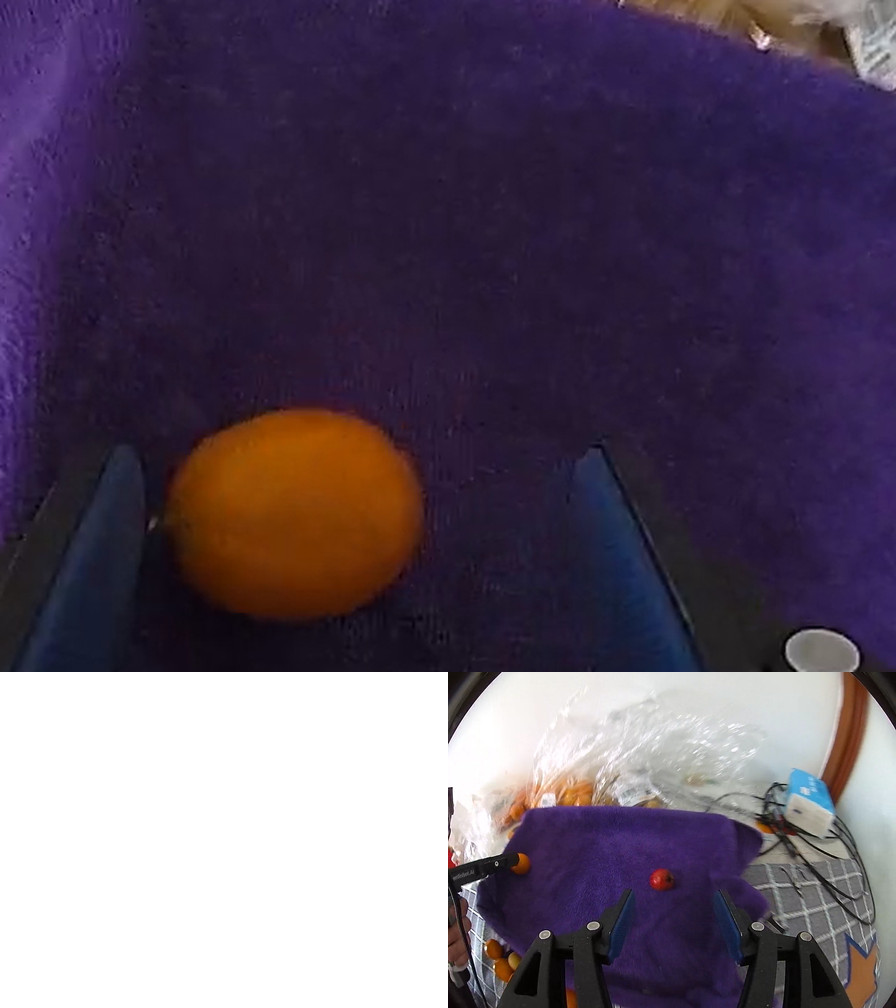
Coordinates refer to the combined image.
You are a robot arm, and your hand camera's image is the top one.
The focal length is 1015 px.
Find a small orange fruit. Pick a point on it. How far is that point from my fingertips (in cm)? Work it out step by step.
Where the fingertips would meet: pixel (357, 467), depth ≈ 13.1 cm
Small orange fruit: pixel (291, 513), depth ≈ 13.3 cm
Forward = object depth - fingertip depth = 13.3 - 13.1 = 0.2 cm
Right of the fingertips ≈ -0.9 cm
Down from the fingertips ≈ 0.8 cm
Total distance = sqrt(forward^2 + right^2 + down^2) = sqrt(0.2^2 + (-0.9)^2 + 0.8^2) = 1.2 cm
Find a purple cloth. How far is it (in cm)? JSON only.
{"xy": [540, 313], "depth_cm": 19.3}
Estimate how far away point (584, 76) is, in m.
0.200
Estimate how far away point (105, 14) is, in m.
0.158
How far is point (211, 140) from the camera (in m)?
0.169
